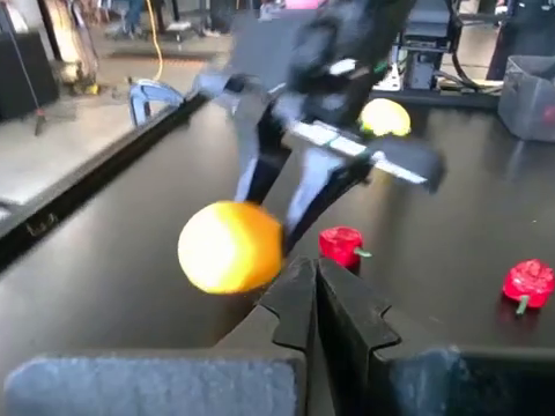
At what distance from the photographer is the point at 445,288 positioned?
0.900 ft

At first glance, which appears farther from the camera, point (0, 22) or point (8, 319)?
point (0, 22)

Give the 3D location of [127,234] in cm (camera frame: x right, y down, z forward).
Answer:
(-13.4, 2.3, 33.8)

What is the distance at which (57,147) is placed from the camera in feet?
8.242

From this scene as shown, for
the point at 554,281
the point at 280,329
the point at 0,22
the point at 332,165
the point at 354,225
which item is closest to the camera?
the point at 280,329

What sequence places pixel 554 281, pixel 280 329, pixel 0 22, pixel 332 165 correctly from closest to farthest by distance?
pixel 280 329
pixel 332 165
pixel 554 281
pixel 0 22

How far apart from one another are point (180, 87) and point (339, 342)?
352.0 cm

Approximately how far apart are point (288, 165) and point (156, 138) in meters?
0.197

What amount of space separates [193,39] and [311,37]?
5143 mm

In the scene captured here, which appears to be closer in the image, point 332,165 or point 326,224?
point 332,165

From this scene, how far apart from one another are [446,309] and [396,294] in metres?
0.035

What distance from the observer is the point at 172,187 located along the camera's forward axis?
0.404 metres

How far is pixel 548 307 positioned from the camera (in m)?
0.257

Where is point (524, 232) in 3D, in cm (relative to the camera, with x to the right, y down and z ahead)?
(22.0, 2.2, 32.7)

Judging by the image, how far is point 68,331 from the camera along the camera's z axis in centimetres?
24.9

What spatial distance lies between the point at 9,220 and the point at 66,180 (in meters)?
0.072

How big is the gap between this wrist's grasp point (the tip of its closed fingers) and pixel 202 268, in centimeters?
12.5

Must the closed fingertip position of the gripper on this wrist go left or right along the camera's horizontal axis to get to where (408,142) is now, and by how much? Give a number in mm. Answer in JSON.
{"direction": "right", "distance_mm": 58}

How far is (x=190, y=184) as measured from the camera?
0.411m

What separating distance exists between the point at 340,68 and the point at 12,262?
0.979 feet

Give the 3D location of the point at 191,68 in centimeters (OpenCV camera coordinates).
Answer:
(-87.0, -141.1, 380.9)

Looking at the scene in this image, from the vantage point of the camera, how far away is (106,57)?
4.175 metres

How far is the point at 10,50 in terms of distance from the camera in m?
2.814

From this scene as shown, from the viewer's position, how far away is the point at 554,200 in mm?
372

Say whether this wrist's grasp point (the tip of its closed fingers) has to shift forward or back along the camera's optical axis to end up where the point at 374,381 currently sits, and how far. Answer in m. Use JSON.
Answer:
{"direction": "back", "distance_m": 0.050}

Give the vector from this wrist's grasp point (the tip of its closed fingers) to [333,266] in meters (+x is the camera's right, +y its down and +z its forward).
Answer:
(0.003, -0.005, -0.012)

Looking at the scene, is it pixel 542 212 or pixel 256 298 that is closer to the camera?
pixel 256 298
